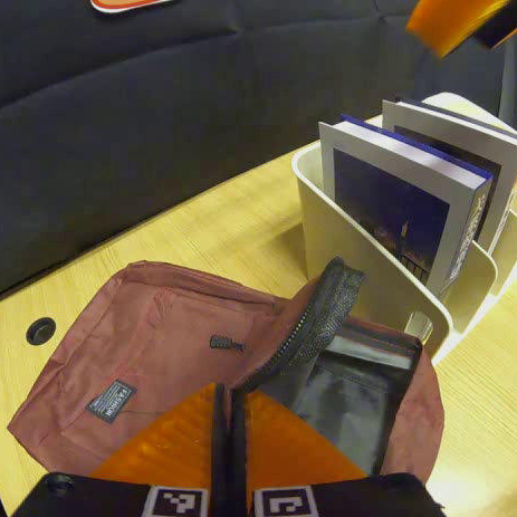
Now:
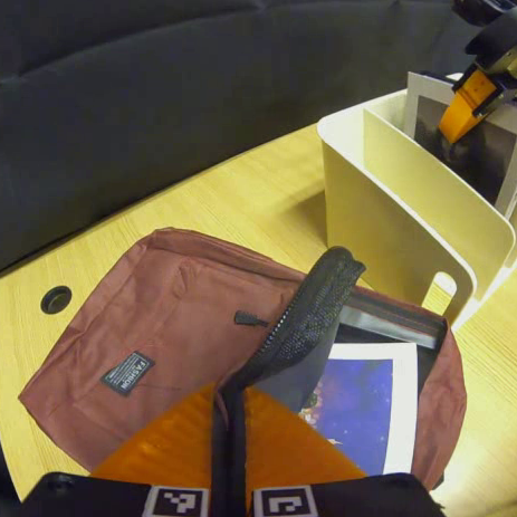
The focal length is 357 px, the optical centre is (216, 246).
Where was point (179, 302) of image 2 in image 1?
[155, 331]
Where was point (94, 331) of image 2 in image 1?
[75, 363]
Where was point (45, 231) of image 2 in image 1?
[28, 262]
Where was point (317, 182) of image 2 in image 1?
[297, 213]
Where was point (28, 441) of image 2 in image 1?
[17, 469]
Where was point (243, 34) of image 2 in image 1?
[221, 60]
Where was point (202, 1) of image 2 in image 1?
[176, 27]
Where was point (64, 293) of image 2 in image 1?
[48, 324]
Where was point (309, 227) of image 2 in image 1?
[288, 257]
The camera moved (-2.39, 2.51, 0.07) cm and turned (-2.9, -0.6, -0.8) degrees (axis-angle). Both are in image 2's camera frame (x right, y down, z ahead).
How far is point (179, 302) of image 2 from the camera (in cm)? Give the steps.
Match in image 1: (155, 331)
Lens distortion: too large to triangulate
Depth by eye: about 36.1 cm
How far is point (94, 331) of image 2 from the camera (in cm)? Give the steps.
Match in image 1: (75, 363)
Lens distortion: too large to triangulate
Depth by eye: about 34.4 cm
